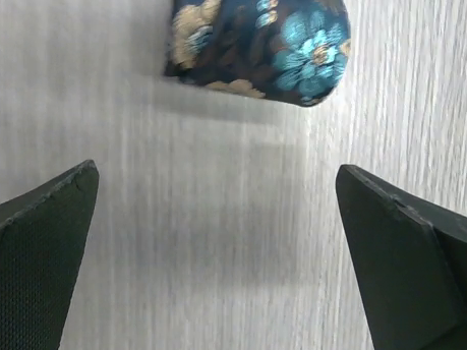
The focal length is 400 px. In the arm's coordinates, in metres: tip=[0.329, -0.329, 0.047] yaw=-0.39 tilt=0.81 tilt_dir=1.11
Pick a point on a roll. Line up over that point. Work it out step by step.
Roll: pixel (258, 34)
Where the gripper would land: (216, 157)
Gap right in the picture ≈ 0.013 m
Gap up in the picture ≈ 0.048 m
Picture right, in the arm's axes = (cos(yaw), sin(yaw)) = (cos(-0.39), sin(-0.39)) = (0.925, -0.380)
Picture up, in the arm's axes = (-sin(yaw), cos(yaw)) = (0.380, 0.925)
Move = gap right · picture right + gap up · picture up = 0.013 · (0.925, -0.380) + 0.048 · (0.380, 0.925) = (0.030, 0.039) m
New position = tip + move = (0.329, -0.329) + (0.030, 0.039) = (0.359, -0.290) m
Length of the move = √(0.030² + 0.039²) = 0.049 m
Lined up before moving (within 0.02 m)? 0.049 ≥ 0.02, so no
